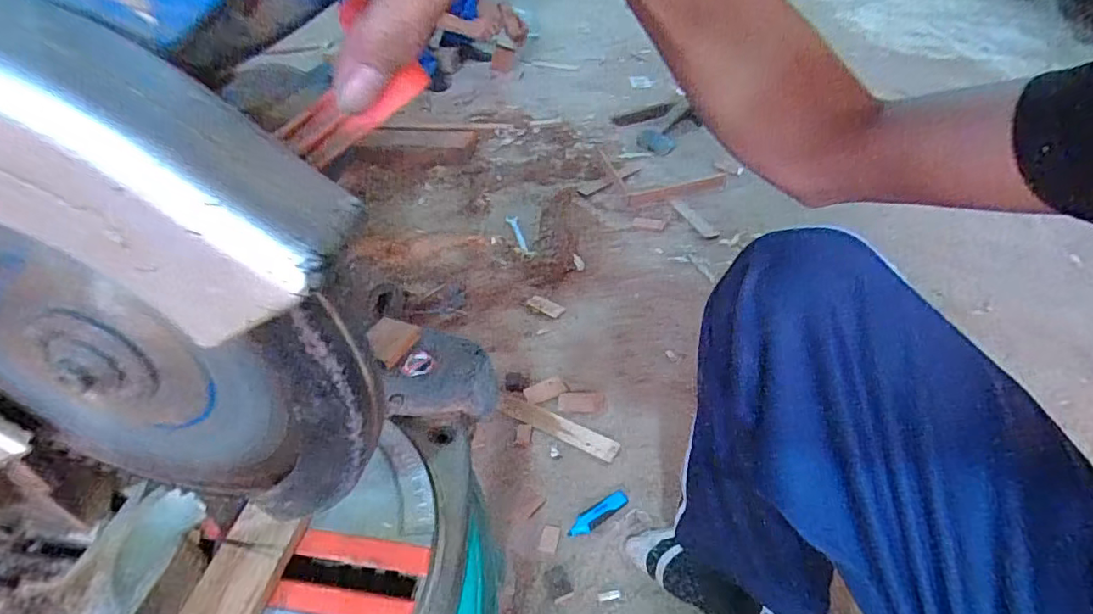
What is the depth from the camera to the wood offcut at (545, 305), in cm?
116.9
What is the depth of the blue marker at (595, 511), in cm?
79.7
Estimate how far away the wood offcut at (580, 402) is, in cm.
94.6
